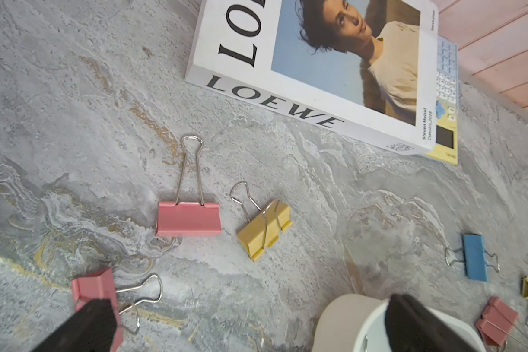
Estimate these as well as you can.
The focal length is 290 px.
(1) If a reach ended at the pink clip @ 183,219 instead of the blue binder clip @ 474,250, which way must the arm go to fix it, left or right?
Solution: Right.
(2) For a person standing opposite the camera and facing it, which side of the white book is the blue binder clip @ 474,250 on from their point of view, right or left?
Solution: Left.
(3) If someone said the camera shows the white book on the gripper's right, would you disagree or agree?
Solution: Agree.
